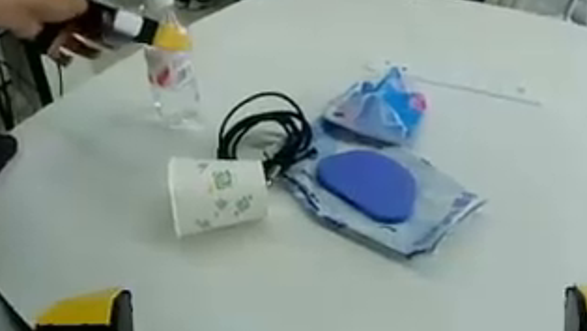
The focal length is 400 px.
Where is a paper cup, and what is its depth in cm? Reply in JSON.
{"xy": [215, 193], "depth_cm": 31.5}
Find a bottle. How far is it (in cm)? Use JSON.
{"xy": [171, 66], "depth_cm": 42.8}
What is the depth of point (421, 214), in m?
0.357
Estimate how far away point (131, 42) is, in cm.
36.6
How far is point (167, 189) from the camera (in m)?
0.382
